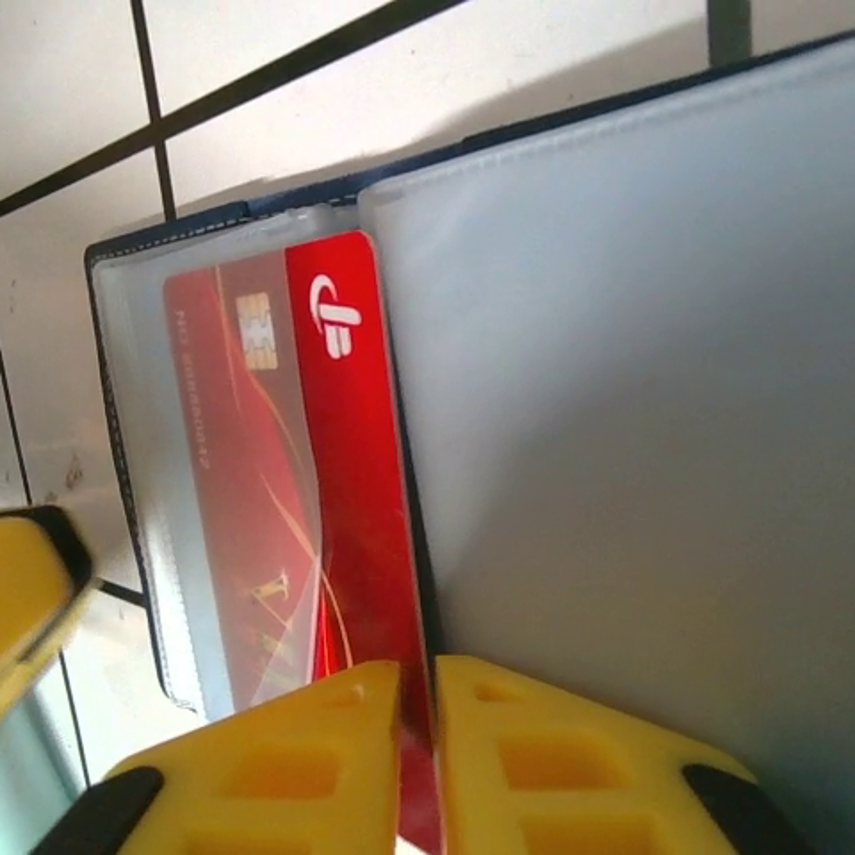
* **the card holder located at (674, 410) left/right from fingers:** 2 centimetres right.
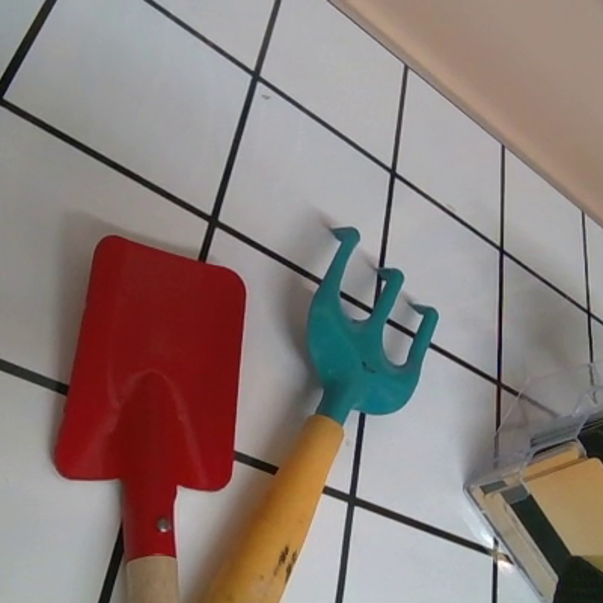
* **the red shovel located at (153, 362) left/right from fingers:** 4 centimetres left.
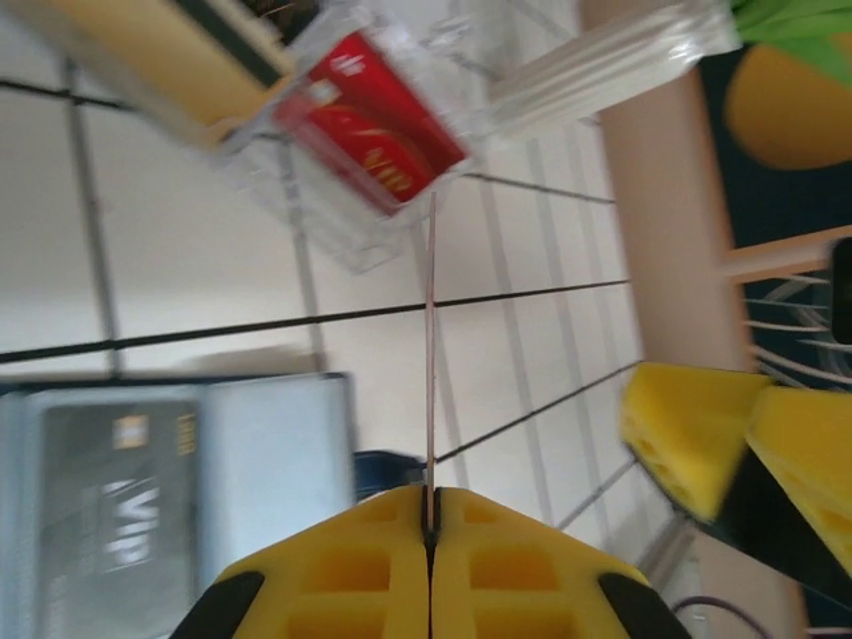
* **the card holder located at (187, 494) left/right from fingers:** 9 centimetres left.
